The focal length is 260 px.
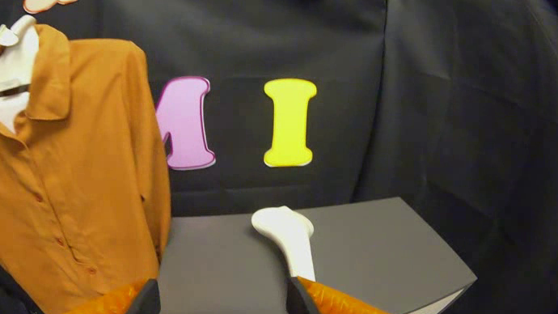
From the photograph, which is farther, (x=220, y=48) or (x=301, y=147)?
(x=301, y=147)

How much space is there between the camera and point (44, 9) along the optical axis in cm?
41.4

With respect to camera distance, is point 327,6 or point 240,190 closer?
point 327,6

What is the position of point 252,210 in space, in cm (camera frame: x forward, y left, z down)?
(93.6, 9.2, 22.3)

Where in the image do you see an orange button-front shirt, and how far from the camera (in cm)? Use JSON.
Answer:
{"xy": [66, 169], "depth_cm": 28.5}

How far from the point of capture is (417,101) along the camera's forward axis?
2.662 ft

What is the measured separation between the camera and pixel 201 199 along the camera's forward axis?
856mm

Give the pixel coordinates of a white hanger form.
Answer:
[14, 68]

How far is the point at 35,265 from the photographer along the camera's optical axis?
297 millimetres

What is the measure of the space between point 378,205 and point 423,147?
44.4 cm

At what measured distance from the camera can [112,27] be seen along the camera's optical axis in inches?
21.25

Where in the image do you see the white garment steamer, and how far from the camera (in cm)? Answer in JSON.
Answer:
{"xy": [286, 234], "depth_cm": 38.5}

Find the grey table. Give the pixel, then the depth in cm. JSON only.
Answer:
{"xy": [220, 266], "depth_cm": 37.4}

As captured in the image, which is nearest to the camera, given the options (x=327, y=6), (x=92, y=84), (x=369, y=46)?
(x=92, y=84)

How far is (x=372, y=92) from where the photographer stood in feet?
2.891

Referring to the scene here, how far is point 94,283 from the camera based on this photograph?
0.341 meters

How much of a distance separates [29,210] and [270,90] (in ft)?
2.292

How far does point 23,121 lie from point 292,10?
2.438 feet

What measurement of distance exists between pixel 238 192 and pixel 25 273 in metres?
0.705

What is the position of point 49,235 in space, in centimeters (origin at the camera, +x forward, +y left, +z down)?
(29.8, 37.4, 14.8)

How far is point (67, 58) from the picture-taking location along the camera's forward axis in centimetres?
24.3
